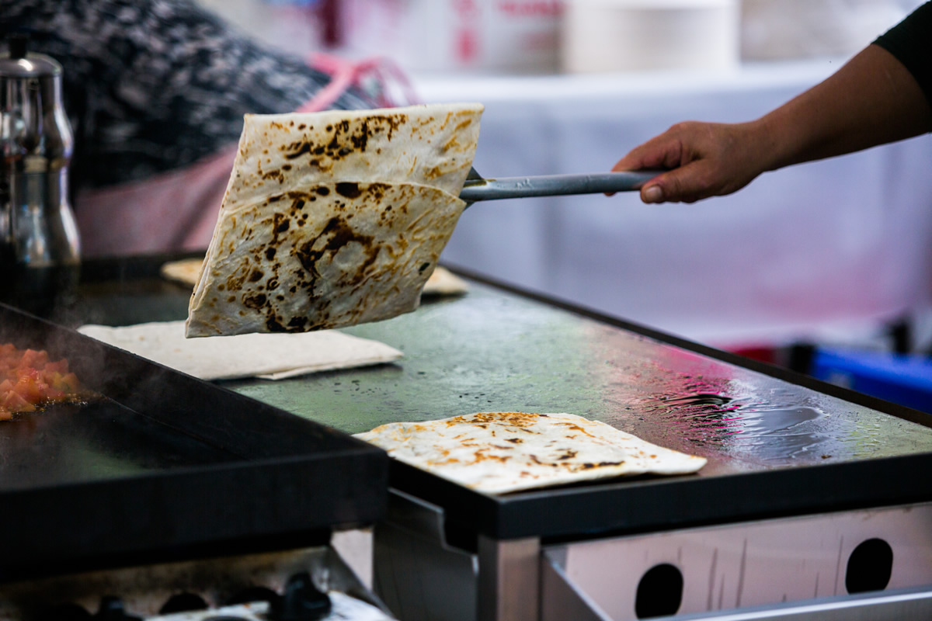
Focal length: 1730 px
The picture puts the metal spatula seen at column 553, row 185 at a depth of one hundred fifty-five centimetres.
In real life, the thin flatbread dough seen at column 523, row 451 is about twenty-seven centimetres long.
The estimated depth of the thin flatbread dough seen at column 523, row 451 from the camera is one hundred thirty-six centimetres.
